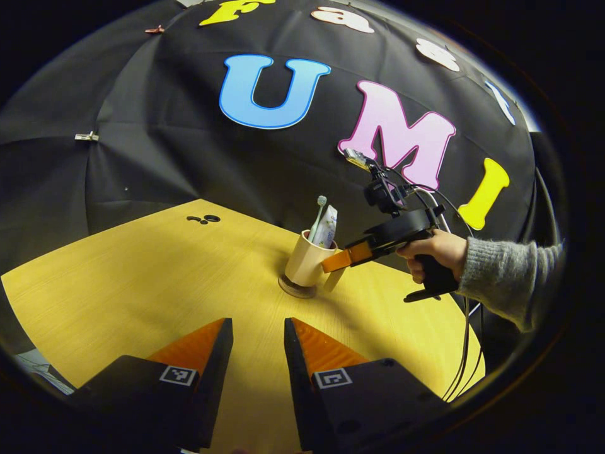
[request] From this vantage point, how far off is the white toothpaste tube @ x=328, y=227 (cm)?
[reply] The depth is 39.0 cm.
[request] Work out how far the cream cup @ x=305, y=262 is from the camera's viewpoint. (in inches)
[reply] Somewhere near 15.2 in.
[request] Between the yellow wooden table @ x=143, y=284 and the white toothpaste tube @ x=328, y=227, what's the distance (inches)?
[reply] My estimate is 14.1 in.
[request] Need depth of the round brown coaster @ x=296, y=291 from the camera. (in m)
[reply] Depth: 0.408 m.
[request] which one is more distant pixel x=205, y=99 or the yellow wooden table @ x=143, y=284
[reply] Pixel x=205, y=99 is more distant.
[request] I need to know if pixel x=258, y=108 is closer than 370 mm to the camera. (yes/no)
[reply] no
